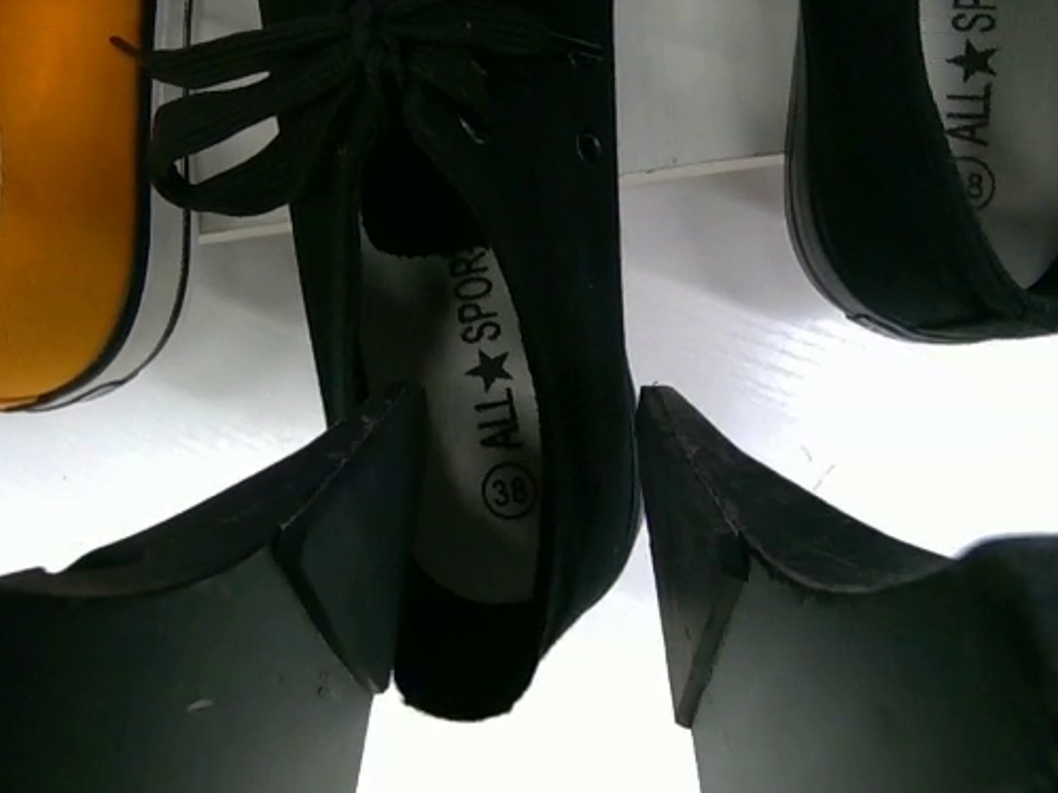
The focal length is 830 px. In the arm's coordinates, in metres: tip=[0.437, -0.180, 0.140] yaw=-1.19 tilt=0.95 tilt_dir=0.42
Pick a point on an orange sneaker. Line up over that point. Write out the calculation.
Orange sneaker: pixel (30, 270)
Where the gripper would land: (529, 394)
Offset right in the picture ≈ -0.103 m
Offset up in the picture ≈ 0.025 m
Picture right, in the arm's axes = (cos(yaw), sin(yaw)) = (cos(-1.19), sin(-1.19)) = (0.372, -0.928)
Picture up, in the arm's axes = (-sin(yaw), cos(yaw)) = (0.928, 0.372)
Move = offset right · picture right + offset up · picture up = -0.103 · (0.372, -0.928) + 0.025 · (0.928, 0.372) = (-0.015, 0.105) m
Target = tip + move = (0.437, -0.180) + (-0.015, 0.105) = (0.422, -0.075) m
Distance to move = √((-0.015)² + 0.105²) = 0.106 m
Lined up before the move (within 0.02 m)? 0.106 ≥ 0.02, so no
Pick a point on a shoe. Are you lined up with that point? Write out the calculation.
Shoe: pixel (967, 102)
Where the gripper would land: (529, 394)
Offset right in the picture ≈ 0.095 m
Offset up in the picture ≈ 0.063 m
Picture right, in the arm's axes = (cos(yaw), sin(yaw)) = (cos(-1.19), sin(-1.19)) = (0.372, -0.928)
Picture up, in the arm's axes = (-sin(yaw), cos(yaw)) = (0.928, 0.372)
Move = offset right · picture right + offset up · picture up = 0.095 · (0.372, -0.928) + 0.063 · (0.928, 0.372) = (0.094, -0.065) m
Target = tip + move = (0.437, -0.180) + (0.094, -0.065) = (0.531, -0.245) m
Distance to move = √(0.094² + (-0.065)²) = 0.114 m
Lined up (within 0.02 m)? 0.114 ≥ 0.02, so no
